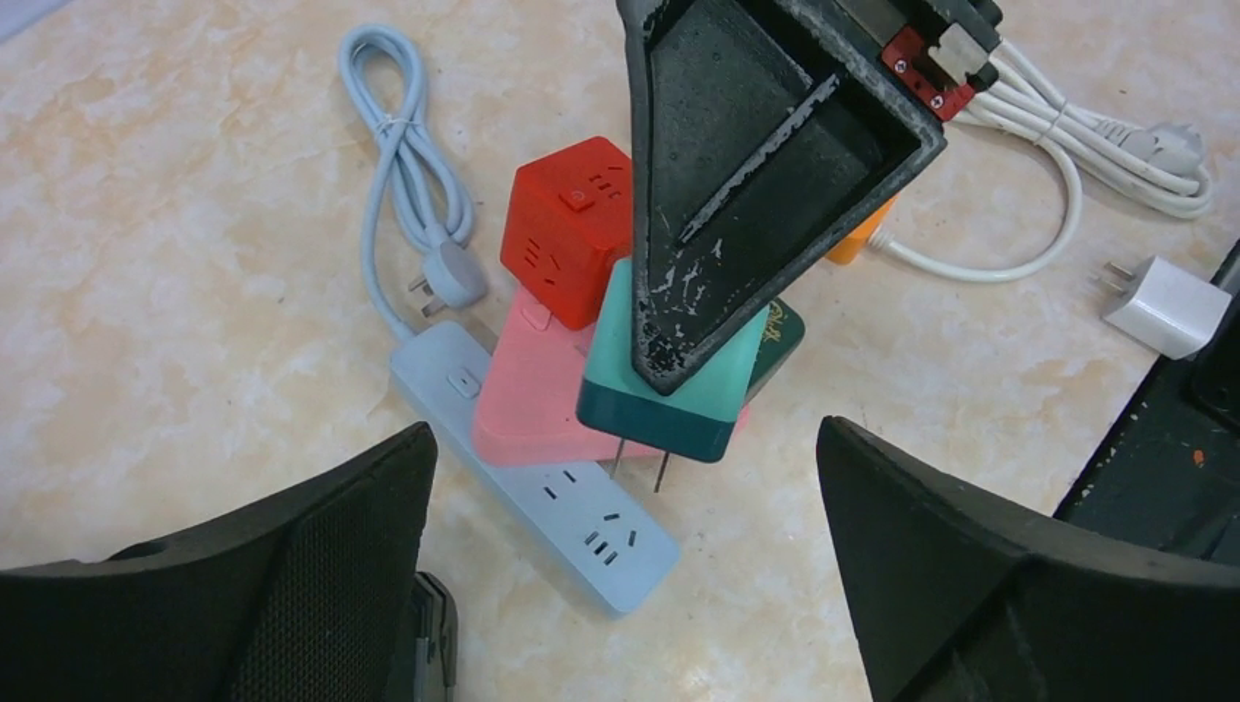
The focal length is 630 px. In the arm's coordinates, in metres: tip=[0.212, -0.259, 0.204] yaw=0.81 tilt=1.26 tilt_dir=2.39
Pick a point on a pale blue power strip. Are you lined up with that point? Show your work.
Pale blue power strip: pixel (609, 541)
Going straight down, the gripper lands at: (631, 447)
Gap right in the image ≈ -0.012 m
Gap up in the image ≈ -0.009 m
Image right, in the arm's axes = (cos(yaw), sin(yaw)) = (cos(0.81), sin(0.81)) = (0.689, 0.724)
Image up, in the arm's axes = (-sin(yaw), cos(yaw)) = (-0.724, 0.689)
Move = gap right * image right + gap up * image up = -0.012 * (0.689, 0.724) + (-0.009) * (-0.724, 0.689) = (-0.002, -0.015) m
Goal = tip + move = (0.212, -0.259) + (-0.002, -0.015) = (0.210, -0.274) m
Length of the move = sqrt((-0.002)^2 + (-0.015)^2) = 0.015 m
Lined up (within 0.02 m)? 0.015 < 0.02, so yes
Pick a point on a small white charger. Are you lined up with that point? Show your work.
Small white charger: pixel (1169, 307)
Going straight down, the gripper lands at: (631, 447)
Gap right in the image ≈ 0.289 m
Gap up in the image ≈ 0.112 m
Image right, in the arm's axes = (cos(yaw), sin(yaw)) = (cos(0.81), sin(0.81)) = (0.689, 0.724)
Image up, in the arm's axes = (-sin(yaw), cos(yaw)) = (-0.724, 0.689)
Move = gap right * image right + gap up * image up = 0.289 * (0.689, 0.724) + 0.112 * (-0.724, 0.689) = (0.118, 0.286) m
Goal = tip + move = (0.212, -0.259) + (0.118, 0.286) = (0.330, 0.027) m
Length of the move = sqrt(0.118^2 + 0.286^2) = 0.309 m
Lined up (within 0.02 m)? 0.309 >= 0.02, so no
